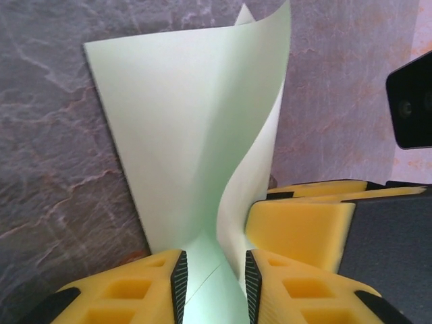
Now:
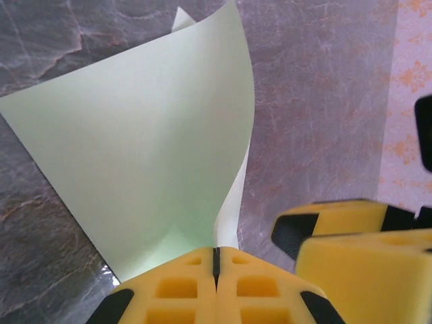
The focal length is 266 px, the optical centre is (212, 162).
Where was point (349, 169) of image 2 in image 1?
[365, 143]
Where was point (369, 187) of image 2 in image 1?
[384, 167]
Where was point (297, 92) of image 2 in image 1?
[314, 42]
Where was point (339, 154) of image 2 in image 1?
[356, 124]
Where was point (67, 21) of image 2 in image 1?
out of view
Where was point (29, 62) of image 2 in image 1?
out of view
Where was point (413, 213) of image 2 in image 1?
moved
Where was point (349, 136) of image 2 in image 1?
[367, 106]
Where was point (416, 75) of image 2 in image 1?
out of view
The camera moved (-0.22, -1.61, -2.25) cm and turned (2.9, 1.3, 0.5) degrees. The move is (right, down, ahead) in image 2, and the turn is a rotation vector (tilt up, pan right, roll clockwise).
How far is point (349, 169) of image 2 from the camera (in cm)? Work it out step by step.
In image 1: (365, 143)
Lens distortion: small
Corrected for the turn = (365, 143) rotated by (-2.9, -1.3, -0.5) degrees = (357, 155)
Disparity in y = 155 - 169 = -14 px
Pixels from centre = 155 - 162 = -7 px
Depth = (focal length * move down - pixels from centre * move ahead) / disparity = (266 * (-1.61) - (-7) * (-2.25)) / (-14) = (-428.26 - 15.75) / (-14) = -444.01 / (-14) = 31.7 cm
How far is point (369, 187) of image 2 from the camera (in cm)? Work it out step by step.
In image 1: (384, 167)
Lens distortion: small
Corrected for the turn = (384, 167) rotated by (-2.9, -1.3, -0.5) degrees = (376, 179)
Disparity in y = 179 - 187 = -8 px, too small to triangulate
Estimated depth: about 43.9 cm
